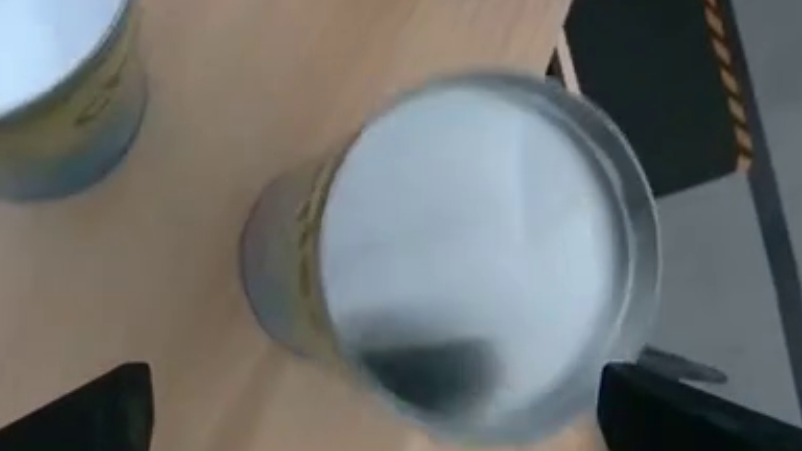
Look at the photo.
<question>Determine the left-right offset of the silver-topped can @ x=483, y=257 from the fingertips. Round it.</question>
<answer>Right 2 centimeters.</answer>
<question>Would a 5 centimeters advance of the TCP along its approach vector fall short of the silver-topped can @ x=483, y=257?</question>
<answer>No.</answer>
